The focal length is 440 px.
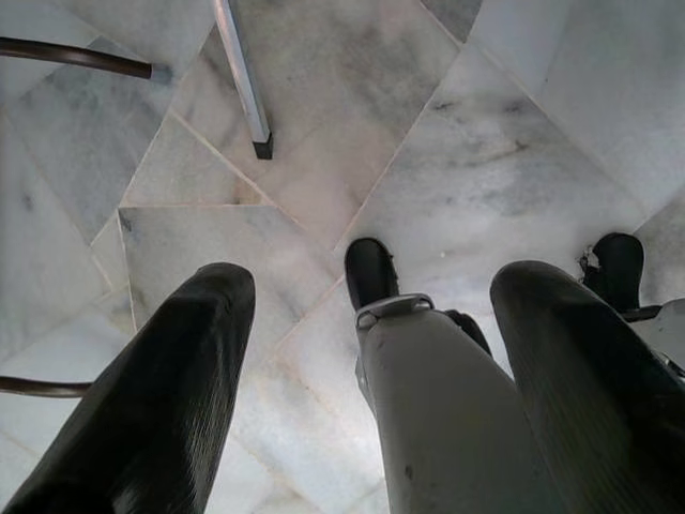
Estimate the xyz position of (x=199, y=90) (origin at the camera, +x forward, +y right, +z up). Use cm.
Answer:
(61.8, -21.0, 23.6)

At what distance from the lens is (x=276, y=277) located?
0.648m

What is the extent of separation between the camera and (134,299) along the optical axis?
0.669m

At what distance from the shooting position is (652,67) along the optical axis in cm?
58.5

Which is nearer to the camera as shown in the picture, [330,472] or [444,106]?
[444,106]

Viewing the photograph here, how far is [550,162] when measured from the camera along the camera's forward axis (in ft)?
1.999

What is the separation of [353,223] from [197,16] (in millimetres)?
359

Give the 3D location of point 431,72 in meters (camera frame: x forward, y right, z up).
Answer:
(0.601, 0.115, 0.255)

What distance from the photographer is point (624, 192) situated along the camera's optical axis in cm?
60.9

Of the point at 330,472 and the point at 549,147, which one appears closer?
the point at 549,147

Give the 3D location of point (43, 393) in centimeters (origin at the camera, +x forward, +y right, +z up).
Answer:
(59.3, -41.5, -18.5)

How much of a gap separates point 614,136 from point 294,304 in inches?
19.94

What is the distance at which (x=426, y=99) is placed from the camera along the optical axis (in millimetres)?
606

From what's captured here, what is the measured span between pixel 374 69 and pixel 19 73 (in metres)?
0.511

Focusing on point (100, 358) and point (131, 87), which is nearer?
point (131, 87)

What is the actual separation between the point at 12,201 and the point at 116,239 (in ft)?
0.555

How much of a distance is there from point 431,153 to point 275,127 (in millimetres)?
223

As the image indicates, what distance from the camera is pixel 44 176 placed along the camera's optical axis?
2.133 ft

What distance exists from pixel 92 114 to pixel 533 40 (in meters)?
0.628

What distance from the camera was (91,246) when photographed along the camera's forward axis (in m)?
0.661

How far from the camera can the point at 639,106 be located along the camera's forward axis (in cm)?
59.3
